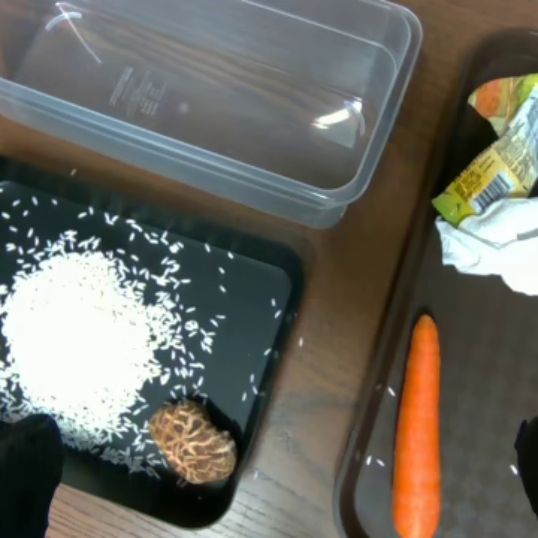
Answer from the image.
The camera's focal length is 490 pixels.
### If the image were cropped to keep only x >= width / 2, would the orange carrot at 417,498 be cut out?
No

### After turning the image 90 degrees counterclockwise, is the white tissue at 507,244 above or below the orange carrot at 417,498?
Above

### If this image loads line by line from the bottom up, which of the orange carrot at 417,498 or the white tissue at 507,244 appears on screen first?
The orange carrot

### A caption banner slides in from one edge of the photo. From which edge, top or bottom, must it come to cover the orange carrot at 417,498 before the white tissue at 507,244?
Bottom

